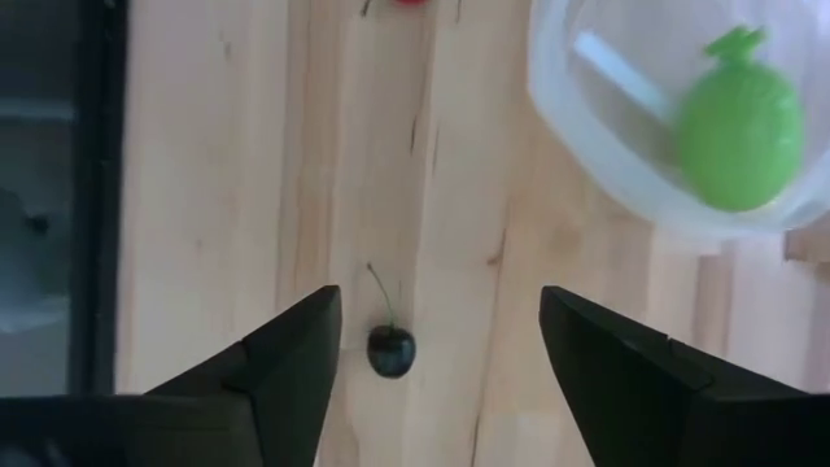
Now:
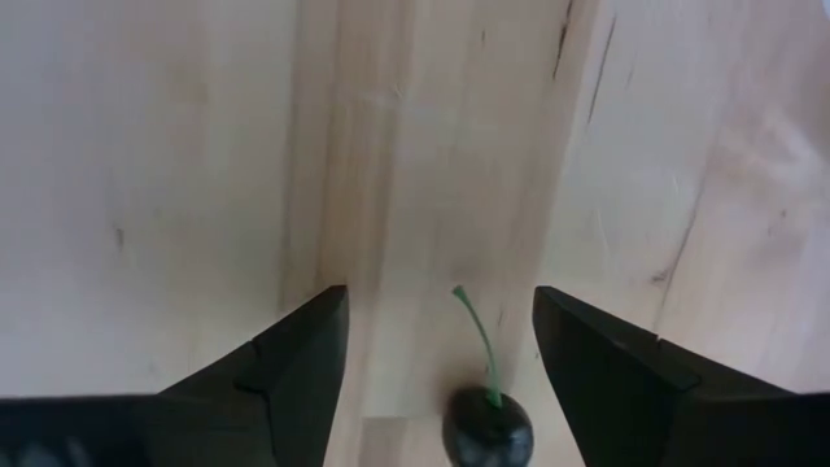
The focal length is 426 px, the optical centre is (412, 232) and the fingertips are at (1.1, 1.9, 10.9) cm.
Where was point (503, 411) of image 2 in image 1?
[397, 331]
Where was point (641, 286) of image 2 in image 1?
[482, 267]
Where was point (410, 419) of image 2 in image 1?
[352, 353]
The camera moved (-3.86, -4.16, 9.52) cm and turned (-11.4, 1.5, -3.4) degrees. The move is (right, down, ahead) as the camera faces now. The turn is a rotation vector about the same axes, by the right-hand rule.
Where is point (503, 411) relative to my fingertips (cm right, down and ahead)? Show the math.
Match in image 1: (397, 331)
Lens distortion: small
Corrected for the turn = (397, 331) rotated by (11.4, -1.5, 3.4) degrees = (383, 243)
Parallax in y = 243 - 411 = -168 px
Pixels from centre = 243 - 232 = 11 px
Depth = (focal length × move down - pixels from centre × move ahead) / parallax = (426 × (-4.16) - 11 × 9.52) / (-168) = (-1772.16 - 104.72) / (-168) = -1876.88 / (-168) = 11.2 cm
Right of the camera = (x - centre x) × depth / focal length = (503 - 412) × 11.2 / 426 = 2.4 cm
Down from the camera = (y - centre y) × depth / focal length = (411 - 232) × 11.2 / 426 = 4.7 cm
Offset = (right, down, depth) - fingertips = (2.4, 4.7, 11.2) - (1.1, 1.9, 10.9) = (1.3, 2.8, 0.3) cm
Between the fingers? no
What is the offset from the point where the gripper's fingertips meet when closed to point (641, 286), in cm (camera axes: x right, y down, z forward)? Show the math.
Match in image 1: (482, 267)
Lens distortion: small
Corrected for the turn = (482, 267) rotated by (11.4, -1.5, 3.4) degrees = (471, 186)
Parallax in x = 471 - 641 = -170 px
Pixels from centre = 471 - 412 = 59 px
Depth = (focal length × move right - pixels from centre × move ahead) / parallax = (426 × (-3.86) - 59 × 9.52) / (-170) = (-1644.36 - 561.68) / (-170) = -2206.04 / (-170) = 13.0 cm
Right of the camera = (x - centre x) × depth / focal length = (641 - 412) × 13.0 / 426 = 7.0 cm
Down from the camera = (y - centre y) × depth / focal length = (286 - 232) × 13.0 / 426 = 1.6 cm
Offset = (right, down, depth) - fingertips = (7.0, 1.6, 13.0) - (1.1, 1.9, 10.9) = (5.9, -0.3, 2.1) cm
Between the fingers? no
